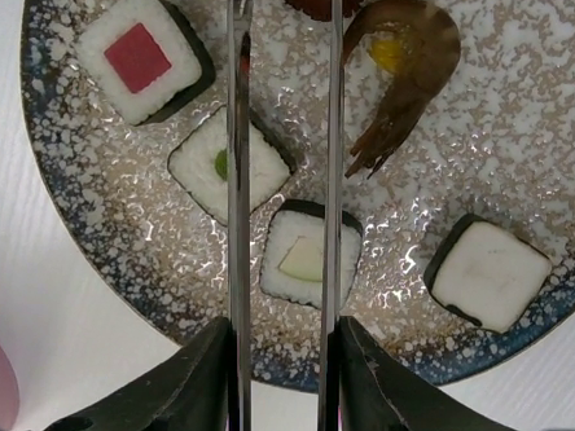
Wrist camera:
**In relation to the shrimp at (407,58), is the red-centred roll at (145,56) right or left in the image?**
left

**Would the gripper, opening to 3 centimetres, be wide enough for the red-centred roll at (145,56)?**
no

